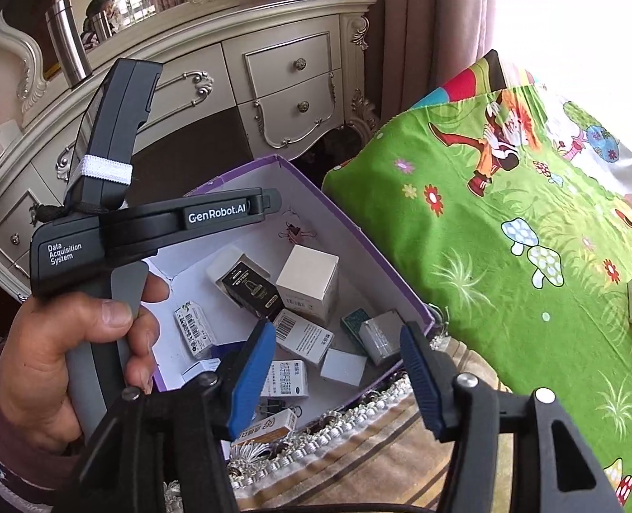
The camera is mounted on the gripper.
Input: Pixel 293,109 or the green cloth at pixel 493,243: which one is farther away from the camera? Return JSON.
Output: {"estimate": "pixel 293,109"}
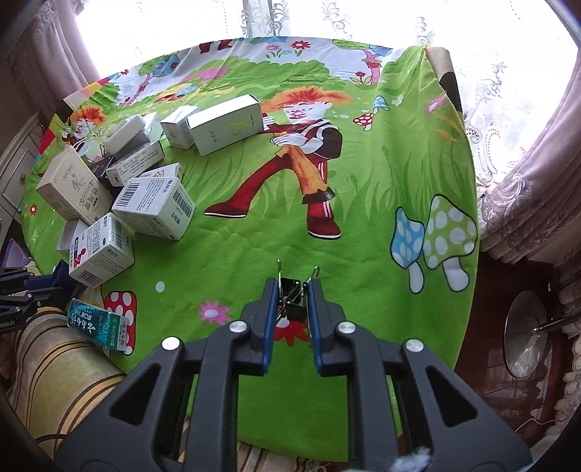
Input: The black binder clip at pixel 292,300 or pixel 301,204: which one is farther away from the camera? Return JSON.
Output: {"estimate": "pixel 301,204"}
